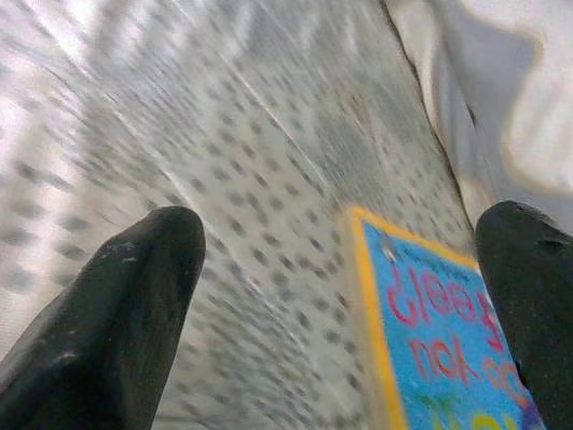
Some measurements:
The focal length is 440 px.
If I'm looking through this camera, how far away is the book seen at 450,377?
The picture puts the book seen at 450,377 at a depth of 21.8 cm.

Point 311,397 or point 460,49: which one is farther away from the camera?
Between point 311,397 and point 460,49, the one lying at greater depth is point 460,49.

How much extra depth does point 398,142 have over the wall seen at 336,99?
I can't answer that: there isn't a wall in the photo.

